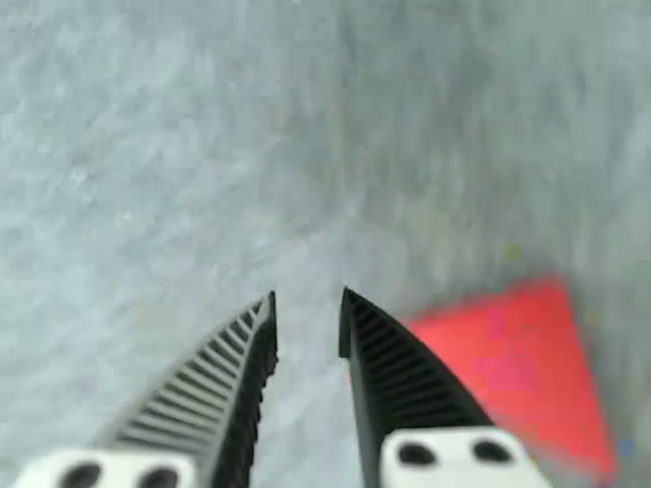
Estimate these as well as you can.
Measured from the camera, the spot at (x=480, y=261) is 15.9cm away.
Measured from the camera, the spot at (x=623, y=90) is 14.6cm away.
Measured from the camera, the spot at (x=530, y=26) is 14.9cm away.
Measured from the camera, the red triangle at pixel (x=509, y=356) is 16.0cm away.
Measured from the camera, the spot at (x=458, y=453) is 7.2cm away.
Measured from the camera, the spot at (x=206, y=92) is 17.0cm away.
